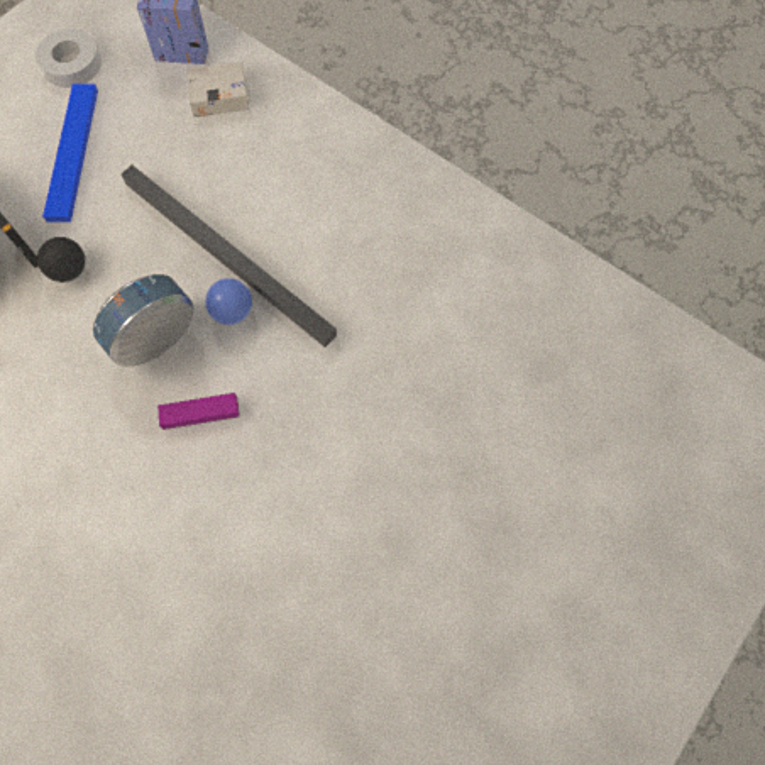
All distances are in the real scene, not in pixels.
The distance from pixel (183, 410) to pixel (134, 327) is 0.086 m.
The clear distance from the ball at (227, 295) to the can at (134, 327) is 0.011 m.
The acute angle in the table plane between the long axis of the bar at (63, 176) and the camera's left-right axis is 90 degrees.
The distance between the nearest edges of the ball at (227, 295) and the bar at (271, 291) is 0.008 m.
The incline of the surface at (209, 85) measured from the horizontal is 0 degrees.
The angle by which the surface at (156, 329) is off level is 90 degrees.
